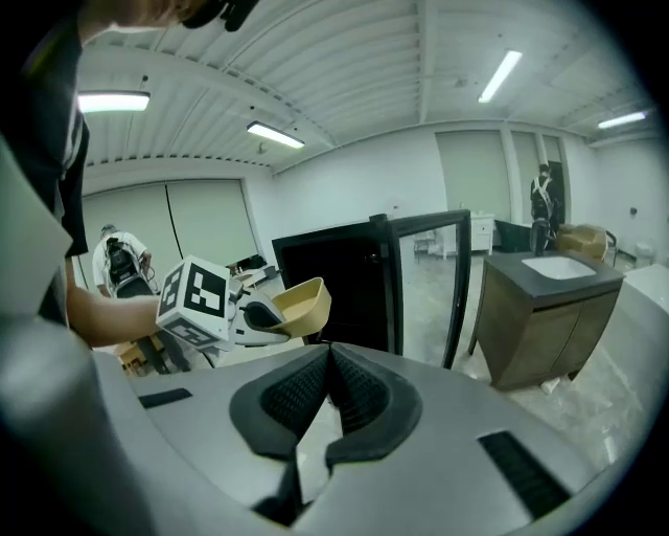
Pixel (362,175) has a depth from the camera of 314.4 centimeters.
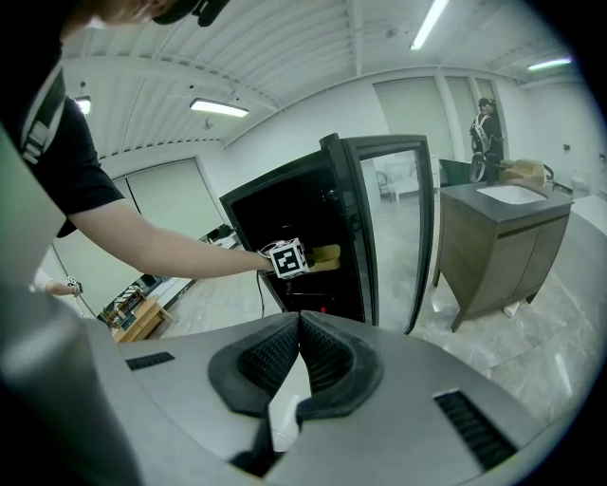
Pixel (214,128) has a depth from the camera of 253.1 centimeters.
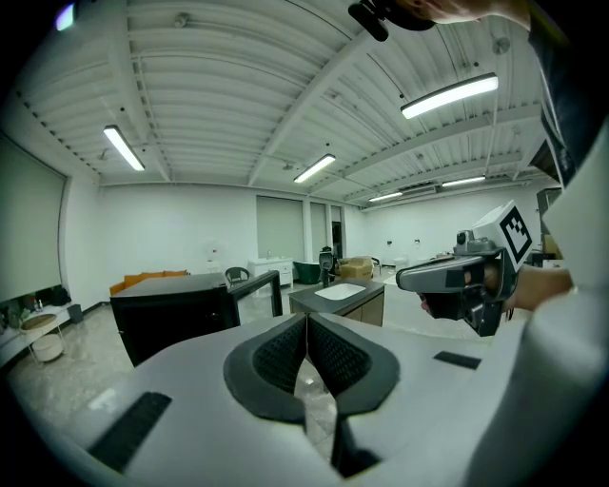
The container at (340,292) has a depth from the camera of 118.3 centimeters.
